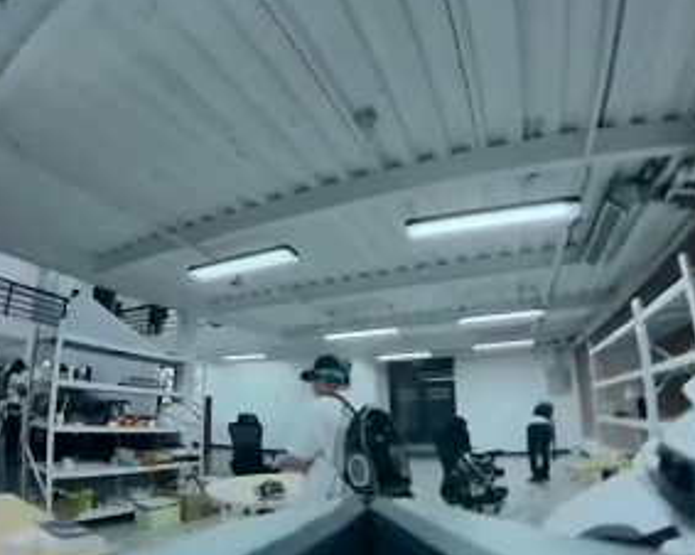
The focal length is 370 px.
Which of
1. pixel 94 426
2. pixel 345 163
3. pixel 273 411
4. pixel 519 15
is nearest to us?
pixel 519 15

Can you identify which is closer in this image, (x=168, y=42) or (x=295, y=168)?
(x=168, y=42)

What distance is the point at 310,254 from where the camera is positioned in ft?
12.019

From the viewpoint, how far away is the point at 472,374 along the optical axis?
450.0cm

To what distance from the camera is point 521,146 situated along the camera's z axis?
2.120 meters

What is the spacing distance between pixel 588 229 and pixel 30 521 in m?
4.351

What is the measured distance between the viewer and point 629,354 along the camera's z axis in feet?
11.051

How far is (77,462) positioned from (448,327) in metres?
4.272

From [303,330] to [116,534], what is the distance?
3077mm

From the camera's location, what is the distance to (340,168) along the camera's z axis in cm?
246.2

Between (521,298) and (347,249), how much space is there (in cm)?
223.2

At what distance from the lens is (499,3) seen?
1.333 meters

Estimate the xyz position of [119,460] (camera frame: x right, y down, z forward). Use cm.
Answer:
(-231.8, 180.4, 308.9)

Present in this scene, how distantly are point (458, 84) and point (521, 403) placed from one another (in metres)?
3.879

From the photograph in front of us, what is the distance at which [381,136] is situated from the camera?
2.169 metres

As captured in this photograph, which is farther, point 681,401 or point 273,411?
point 273,411

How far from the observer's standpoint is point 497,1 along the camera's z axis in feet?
4.335

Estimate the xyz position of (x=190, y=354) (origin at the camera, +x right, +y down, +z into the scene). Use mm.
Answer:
(-1973, 947, 4335)

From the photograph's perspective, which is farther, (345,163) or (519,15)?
(345,163)

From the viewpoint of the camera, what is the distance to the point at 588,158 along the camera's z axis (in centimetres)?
192.9

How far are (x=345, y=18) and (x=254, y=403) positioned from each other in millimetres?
4488

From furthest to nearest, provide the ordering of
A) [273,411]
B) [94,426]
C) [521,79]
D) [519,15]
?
[273,411], [94,426], [521,79], [519,15]

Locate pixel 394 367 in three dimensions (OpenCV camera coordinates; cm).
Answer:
(62.0, 118.1, 473.8)
